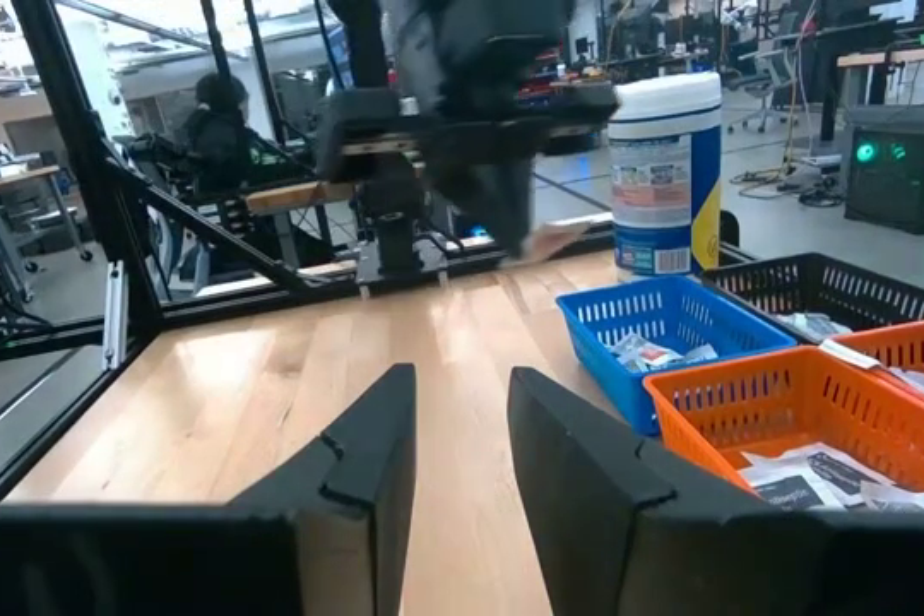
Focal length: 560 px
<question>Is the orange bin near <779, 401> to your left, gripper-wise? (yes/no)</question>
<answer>No</answer>
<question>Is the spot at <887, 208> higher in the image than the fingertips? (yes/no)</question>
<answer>Yes.</answer>
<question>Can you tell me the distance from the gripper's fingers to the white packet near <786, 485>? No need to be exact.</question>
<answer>The white packet near <786, 485> lies roughly 29 centimeters from the fingertips.</answer>
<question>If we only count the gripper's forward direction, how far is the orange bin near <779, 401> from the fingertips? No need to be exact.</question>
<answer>In the pointing direction, the distance still to close between the jaws and the orange bin near <779, 401> is 22 centimeters.</answer>
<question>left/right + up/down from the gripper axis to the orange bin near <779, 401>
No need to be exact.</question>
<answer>The sideways and vertical offset from the gripper's axis to the orange bin near <779, 401> is 23 centimeters right and 13 centimeters down.</answer>
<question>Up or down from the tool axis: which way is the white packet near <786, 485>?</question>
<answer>For pointing at the white packet near <786, 485>, the required vertical shift in the gripper's frame is down.</answer>
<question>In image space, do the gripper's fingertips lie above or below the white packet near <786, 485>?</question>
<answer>In the picture, the gripper's fingertips are above the white packet near <786, 485>.</answer>
